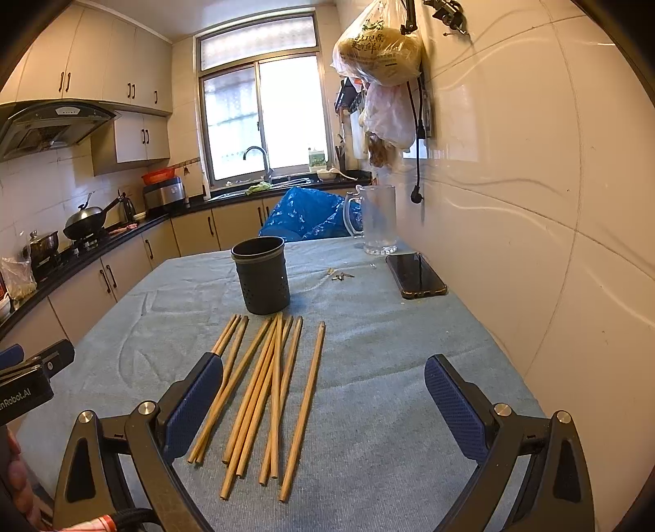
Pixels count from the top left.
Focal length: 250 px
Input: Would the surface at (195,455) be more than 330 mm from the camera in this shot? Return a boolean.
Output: False
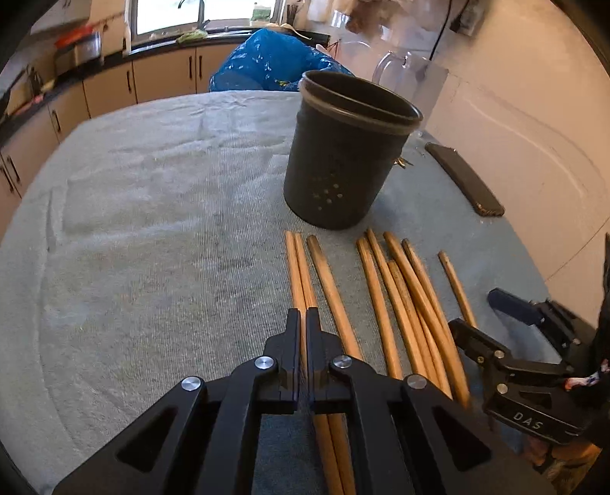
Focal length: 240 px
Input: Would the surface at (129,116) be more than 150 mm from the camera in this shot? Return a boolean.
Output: True
